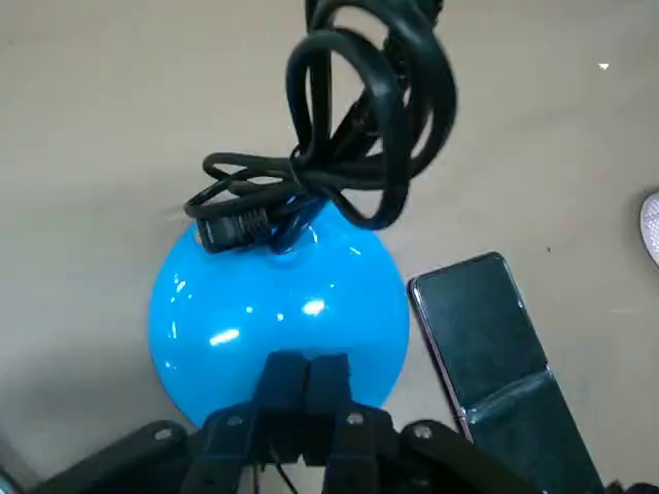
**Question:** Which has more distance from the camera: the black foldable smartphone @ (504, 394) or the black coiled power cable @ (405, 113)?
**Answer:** Probably the black foldable smartphone.

